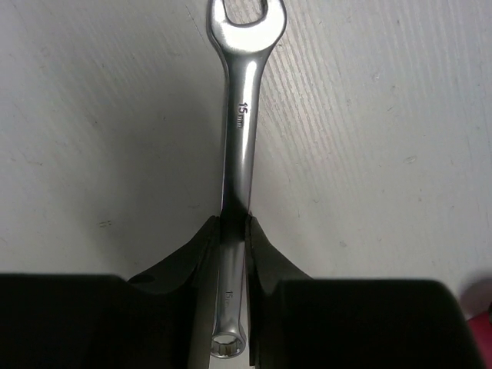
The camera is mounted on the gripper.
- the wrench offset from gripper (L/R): Right 5mm
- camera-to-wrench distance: 118mm
